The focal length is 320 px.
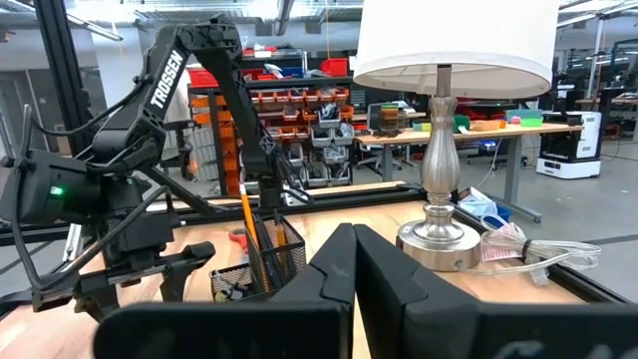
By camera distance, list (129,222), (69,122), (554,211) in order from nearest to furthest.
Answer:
(129,222) < (69,122) < (554,211)

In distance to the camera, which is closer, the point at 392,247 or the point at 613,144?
the point at 392,247

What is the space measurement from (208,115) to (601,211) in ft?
11.115

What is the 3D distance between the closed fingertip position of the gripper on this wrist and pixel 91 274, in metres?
0.336

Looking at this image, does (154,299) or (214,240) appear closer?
(154,299)

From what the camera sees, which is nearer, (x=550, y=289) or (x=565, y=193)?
(x=550, y=289)

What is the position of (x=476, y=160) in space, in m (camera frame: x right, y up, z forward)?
(2.137, 0.313, 4.444)

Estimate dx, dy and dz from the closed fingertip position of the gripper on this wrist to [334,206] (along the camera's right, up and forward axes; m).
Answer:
(0.018, -0.037, 0.629)

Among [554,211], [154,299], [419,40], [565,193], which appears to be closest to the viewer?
[419,40]

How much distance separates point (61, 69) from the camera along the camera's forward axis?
1.908 ft

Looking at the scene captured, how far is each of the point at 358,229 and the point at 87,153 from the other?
1.383 ft

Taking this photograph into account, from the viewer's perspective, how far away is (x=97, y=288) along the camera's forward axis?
0.316 meters

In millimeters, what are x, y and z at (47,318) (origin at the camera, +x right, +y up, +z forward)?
(-353, -175, 409)

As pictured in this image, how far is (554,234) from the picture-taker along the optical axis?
2.360 meters

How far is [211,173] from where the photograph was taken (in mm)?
2758

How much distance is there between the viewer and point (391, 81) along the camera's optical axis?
1.769 ft

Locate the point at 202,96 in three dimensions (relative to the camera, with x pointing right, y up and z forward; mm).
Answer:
(-958, 696, 2581)

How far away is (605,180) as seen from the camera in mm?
3492

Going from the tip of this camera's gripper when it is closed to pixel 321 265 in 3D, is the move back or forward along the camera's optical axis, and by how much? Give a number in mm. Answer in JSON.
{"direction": "back", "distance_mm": 36}

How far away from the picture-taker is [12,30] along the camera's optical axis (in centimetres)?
453.2

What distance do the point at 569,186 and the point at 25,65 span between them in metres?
7.291

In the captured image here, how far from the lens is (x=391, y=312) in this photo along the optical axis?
0.063m

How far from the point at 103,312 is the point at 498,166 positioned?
4.440 meters

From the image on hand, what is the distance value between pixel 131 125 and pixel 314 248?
13.24 inches

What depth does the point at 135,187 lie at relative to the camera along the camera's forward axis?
1.271 ft

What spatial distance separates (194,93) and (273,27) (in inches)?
114.36

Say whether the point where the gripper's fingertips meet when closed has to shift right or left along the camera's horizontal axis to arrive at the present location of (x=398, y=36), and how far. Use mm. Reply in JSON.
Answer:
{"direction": "right", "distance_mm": 89}
